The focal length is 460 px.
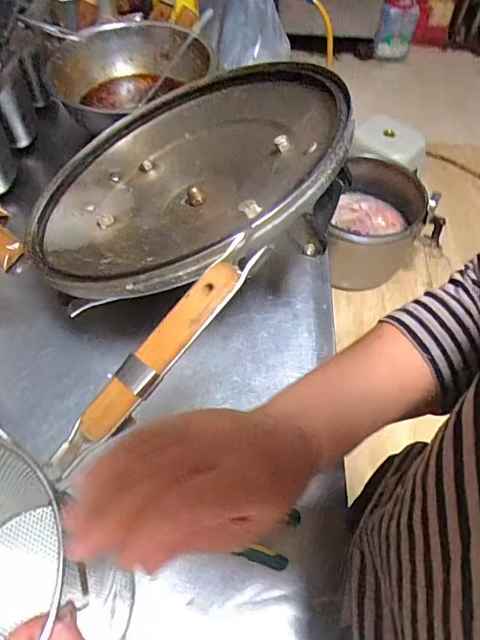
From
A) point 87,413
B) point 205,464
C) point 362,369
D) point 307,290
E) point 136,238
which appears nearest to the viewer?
point 205,464

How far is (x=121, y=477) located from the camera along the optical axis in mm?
216

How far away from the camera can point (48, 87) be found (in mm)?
737

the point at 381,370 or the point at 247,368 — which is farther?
the point at 247,368

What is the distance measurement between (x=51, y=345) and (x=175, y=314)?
0.319 meters

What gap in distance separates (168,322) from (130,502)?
124 millimetres

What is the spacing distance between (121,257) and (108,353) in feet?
0.383

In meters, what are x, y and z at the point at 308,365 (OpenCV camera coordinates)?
(0.079, 0.053, 0.540)

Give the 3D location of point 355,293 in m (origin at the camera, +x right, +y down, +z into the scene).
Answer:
(0.375, -0.085, 1.507)

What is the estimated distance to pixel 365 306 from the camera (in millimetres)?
1482

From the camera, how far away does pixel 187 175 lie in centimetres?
59.5

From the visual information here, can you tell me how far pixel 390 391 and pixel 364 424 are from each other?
28 mm

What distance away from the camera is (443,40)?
2358 mm

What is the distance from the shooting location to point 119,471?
218 millimetres

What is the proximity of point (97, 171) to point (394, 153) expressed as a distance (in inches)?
53.18

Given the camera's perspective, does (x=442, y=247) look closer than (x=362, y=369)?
No

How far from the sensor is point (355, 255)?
1.560 m

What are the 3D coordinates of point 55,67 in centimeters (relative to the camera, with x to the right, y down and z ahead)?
(-29.2, -39.9, 73.3)

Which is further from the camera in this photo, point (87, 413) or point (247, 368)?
point (247, 368)

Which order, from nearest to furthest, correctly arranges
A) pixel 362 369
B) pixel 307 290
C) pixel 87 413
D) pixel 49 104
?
pixel 87 413
pixel 362 369
pixel 307 290
pixel 49 104

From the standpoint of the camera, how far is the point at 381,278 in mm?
1644

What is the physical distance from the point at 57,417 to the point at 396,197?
1.377 metres

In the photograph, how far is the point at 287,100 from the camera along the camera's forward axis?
552 millimetres
